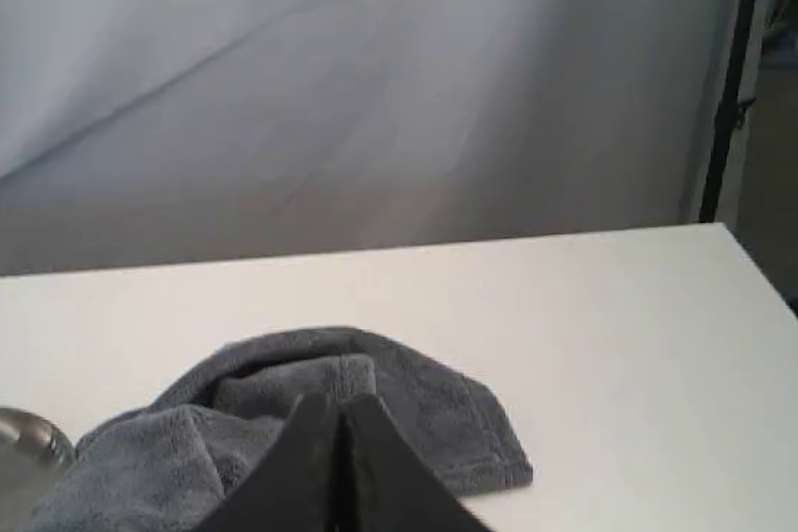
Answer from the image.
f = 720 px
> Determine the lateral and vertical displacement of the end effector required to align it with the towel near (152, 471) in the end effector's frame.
3.8 in to the left; 6.3 in down
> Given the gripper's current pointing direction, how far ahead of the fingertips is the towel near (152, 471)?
Approx. 9.2 in
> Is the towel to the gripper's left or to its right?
Left
